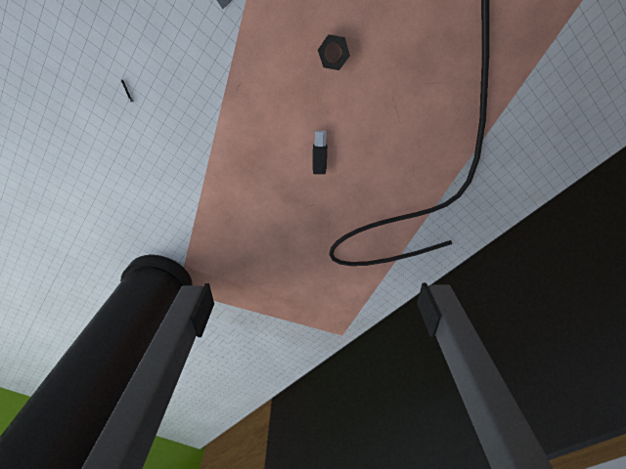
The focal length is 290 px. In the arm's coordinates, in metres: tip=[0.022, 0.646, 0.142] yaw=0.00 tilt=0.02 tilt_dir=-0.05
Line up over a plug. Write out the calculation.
Plug: pixel (320, 152)
Spot straight below the gripper: (311, 145)
Gap right in the picture ~ 0.009 m
Gap up in the picture ~ -0.005 m
Picture right, in the arm's axes = (cos(yaw), sin(yaw)) = (cos(0.00), sin(0.00)) = (1.000, 0.000)
Picture up, in the arm's axes = (-sin(yaw), cos(yaw)) = (0.000, 1.000)
Move = gap right * picture right + gap up * picture up = 0.009 * (1.000, 0.000) + (-0.005) * (0.000, 1.000) = (0.009, -0.005) m
New position = tip + move = (0.022, 0.646) + (0.009, -0.005) = (0.031, 0.641) m
Length of the move = sqrt(0.009**2 + (-0.005)**2) = 0.010 m
Lined up already (within 0.02 m)? 0.010 < 0.02, so yes
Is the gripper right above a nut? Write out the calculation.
Nut: pixel (343, 54)
Spot straight below the gripper: (311, 145)
Gap right in the picture ~ 0.029 m
Gap up in the picture ~ 0.085 m
Picture right, in the arm's axes = (cos(yaw), sin(yaw)) = (cos(0.00), sin(0.00)) = (1.000, 0.000)
Picture up, in the arm's axes = (-sin(yaw), cos(yaw)) = (0.000, 1.000)
Move = gap right * picture right + gap up * picture up = 0.029 * (1.000, 0.000) + 0.085 * (0.000, 1.000) = (0.029, 0.085) m
New position = tip + move = (0.022, 0.646) + (0.029, 0.085) = (0.051, 0.731) m
Length of the move = sqrt(0.029**2 + 0.085**2) = 0.090 m
Lined up (within 0.02 m)? 0.090 >= 0.02, so no
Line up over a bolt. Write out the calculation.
Bolt: pixel (129, 98)
Spot straight below the gripper: (311, 145)
Gap right in the picture ~ -0.180 m
Gap up in the picture ~ 0.050 m
Picture right, in the arm's axes = (cos(yaw), sin(yaw)) = (cos(0.00), sin(0.00)) = (1.000, 0.000)
Picture up, in the arm's axes = (-sin(yaw), cos(yaw)) = (0.000, 1.000)
Move = gap right * picture right + gap up * picture up = -0.180 * (1.000, 0.000) + 0.050 * (0.000, 1.000) = (-0.180, 0.050) m
New position = tip + move = (0.022, 0.646) + (-0.180, 0.050) = (-0.158, 0.696) m
Length of the move = sqrt((-0.180)**2 + 0.050**2) = 0.187 m
Lined up already (within 0.02 m)? 0.187 >= 0.02, so no
